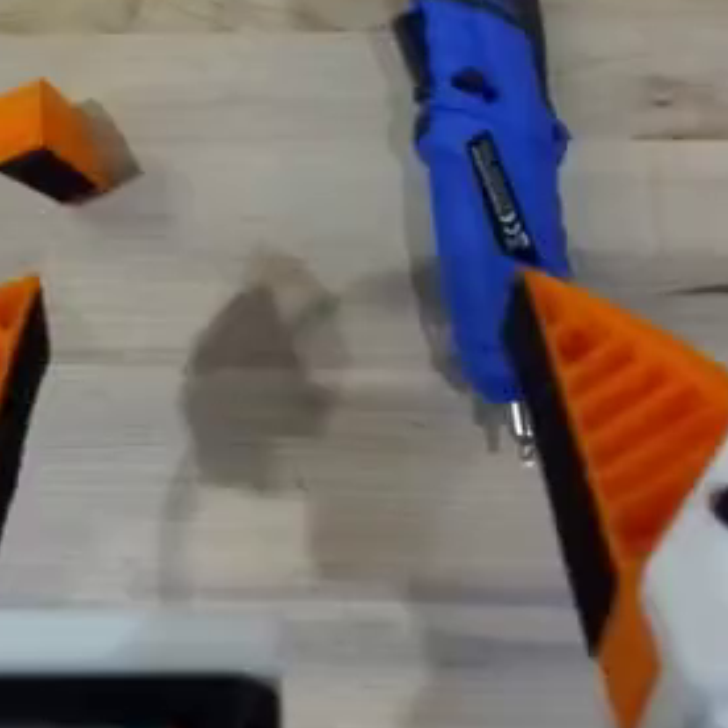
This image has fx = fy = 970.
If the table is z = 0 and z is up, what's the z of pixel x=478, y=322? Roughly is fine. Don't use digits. Four centimetres
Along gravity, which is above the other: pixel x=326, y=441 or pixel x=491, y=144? Pixel x=491, y=144
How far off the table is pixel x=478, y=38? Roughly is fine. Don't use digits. Four centimetres
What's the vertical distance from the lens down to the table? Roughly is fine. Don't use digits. Thirty-nine centimetres
